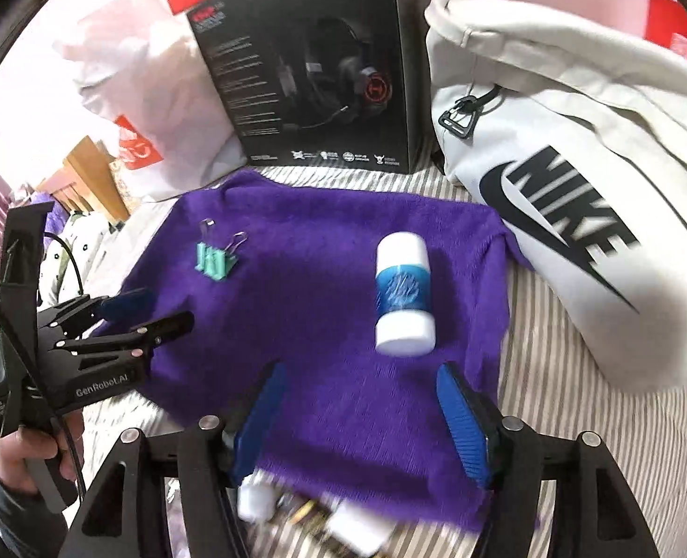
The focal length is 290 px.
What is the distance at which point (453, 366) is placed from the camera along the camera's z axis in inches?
4.17

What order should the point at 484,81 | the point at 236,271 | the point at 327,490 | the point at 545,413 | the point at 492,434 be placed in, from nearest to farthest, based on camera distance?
1. the point at 492,434
2. the point at 327,490
3. the point at 545,413
4. the point at 484,81
5. the point at 236,271

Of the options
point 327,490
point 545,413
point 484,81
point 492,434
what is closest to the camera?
point 492,434

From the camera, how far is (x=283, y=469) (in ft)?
0.424

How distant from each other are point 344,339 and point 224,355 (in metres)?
0.099

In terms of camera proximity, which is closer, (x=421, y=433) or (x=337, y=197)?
(x=421, y=433)

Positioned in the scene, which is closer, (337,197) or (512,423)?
(512,423)

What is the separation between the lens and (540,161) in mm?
139

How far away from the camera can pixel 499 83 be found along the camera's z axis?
0.508 feet

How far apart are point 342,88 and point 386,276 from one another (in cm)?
18.0

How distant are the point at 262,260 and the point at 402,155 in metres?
0.171

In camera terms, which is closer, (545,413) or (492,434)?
(492,434)

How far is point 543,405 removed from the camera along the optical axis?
14.6 cm

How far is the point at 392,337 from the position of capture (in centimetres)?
16.2

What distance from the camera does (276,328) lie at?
0.214 metres

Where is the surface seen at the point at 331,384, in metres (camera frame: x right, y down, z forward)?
(-0.008, 0.070, 0.182)

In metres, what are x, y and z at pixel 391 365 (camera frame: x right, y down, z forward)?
(0.031, 0.057, 0.182)

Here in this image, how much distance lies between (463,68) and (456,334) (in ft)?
0.658

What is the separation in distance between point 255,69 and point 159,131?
0.129m

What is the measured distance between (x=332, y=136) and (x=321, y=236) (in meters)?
0.115

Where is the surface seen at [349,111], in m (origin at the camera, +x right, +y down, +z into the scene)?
(0.003, -0.161, 0.243)

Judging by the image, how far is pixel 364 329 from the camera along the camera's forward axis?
0.652 ft

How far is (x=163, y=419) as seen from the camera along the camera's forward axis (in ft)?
0.636
